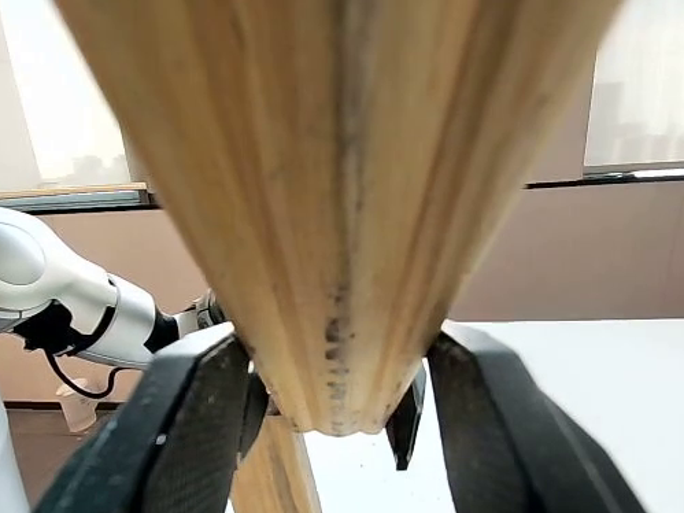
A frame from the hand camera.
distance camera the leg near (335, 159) 0.048 meters
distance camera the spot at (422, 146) 0.048 meters
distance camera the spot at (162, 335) 0.383 meters
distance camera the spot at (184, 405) 0.063 meters
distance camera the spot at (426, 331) 0.078 meters
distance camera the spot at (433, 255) 0.062 meters
